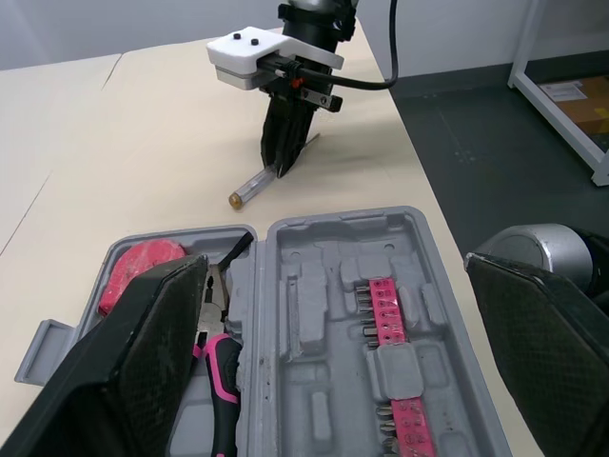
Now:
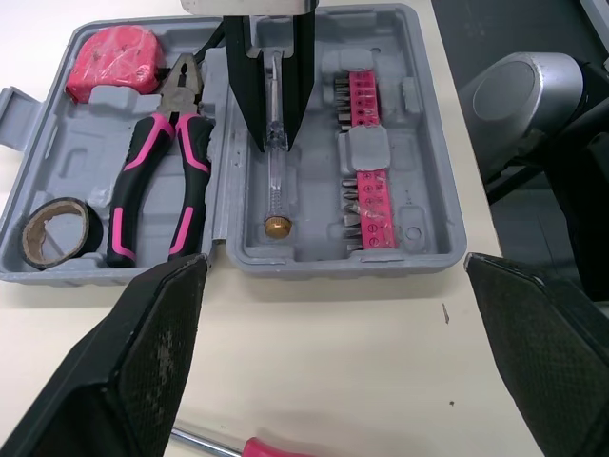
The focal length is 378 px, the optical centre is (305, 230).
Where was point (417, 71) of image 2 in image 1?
[434, 277]
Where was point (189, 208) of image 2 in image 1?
[221, 454]
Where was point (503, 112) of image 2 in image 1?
hidden
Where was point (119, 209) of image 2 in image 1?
out of view
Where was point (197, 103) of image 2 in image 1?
[224, 320]
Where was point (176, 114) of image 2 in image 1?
[204, 335]
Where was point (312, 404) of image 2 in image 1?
out of view
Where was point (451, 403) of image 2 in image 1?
out of view
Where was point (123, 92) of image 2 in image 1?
hidden
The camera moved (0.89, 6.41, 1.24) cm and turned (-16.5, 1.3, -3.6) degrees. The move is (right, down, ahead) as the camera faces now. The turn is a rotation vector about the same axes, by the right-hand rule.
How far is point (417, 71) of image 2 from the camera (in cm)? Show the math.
Match in image 1: (434, 277)
Lens distortion: small
Corrected for the turn = (434, 277) rotated by (16.5, -1.3, 3.6) degrees = (425, 175)
Shift in y = 175 - 71 = 104 px
Pixels from centre = 175 - 230 = -55 px
Depth = (focal length * move down - pixels from centre * move ahead) / shift = (378 * 6.41 - (-55) * 1.24) / 104 = (2422.98 - (-68.2)) / 104 = 2491.18 / 104 = 24.0 cm
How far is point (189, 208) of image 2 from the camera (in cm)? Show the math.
Match in image 1: (221, 454)
Lens distortion: small
Corrected for the turn = (221, 454) rotated by (16.5, -1.3, 3.6) degrees = (213, 321)
Shift in y = 321 - 208 = 113 px
Pixels from centre = 321 - 230 = 91 px
Depth = (focal length * move down - pixels from centre * move ahead) / shift = (378 * 6.41 - 91 * 1.24) / 113 = (2422.98 - 112.84) / 113 = 2310.14 / 113 = 20.4 cm
